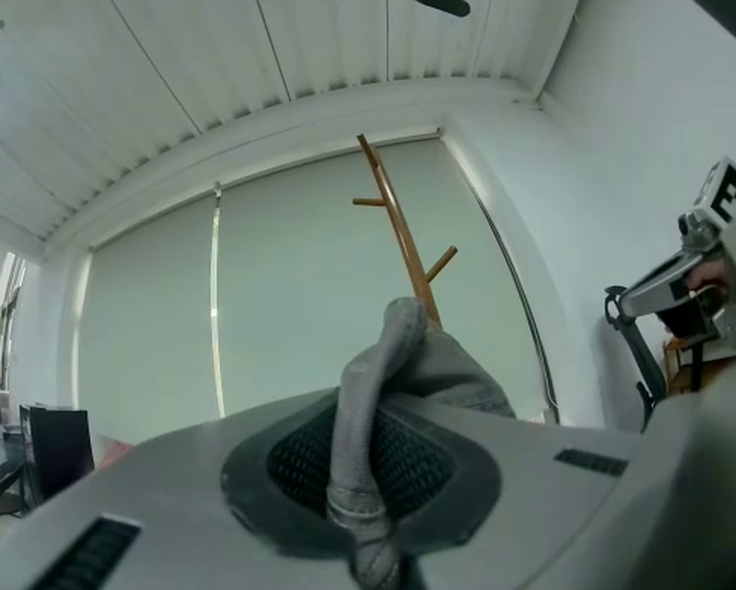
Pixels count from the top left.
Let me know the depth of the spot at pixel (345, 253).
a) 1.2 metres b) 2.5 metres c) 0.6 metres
a)
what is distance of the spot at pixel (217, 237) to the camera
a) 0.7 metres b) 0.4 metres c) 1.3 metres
c)
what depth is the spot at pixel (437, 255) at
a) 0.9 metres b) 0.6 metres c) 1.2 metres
c)
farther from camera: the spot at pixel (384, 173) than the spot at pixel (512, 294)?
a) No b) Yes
a)
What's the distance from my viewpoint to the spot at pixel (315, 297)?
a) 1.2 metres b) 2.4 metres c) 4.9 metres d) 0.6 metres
a)
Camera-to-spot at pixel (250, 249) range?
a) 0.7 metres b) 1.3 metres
b)
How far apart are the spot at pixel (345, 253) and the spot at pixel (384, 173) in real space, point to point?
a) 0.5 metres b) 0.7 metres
b)
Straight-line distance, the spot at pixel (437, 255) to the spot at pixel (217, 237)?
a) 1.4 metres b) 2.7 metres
a)
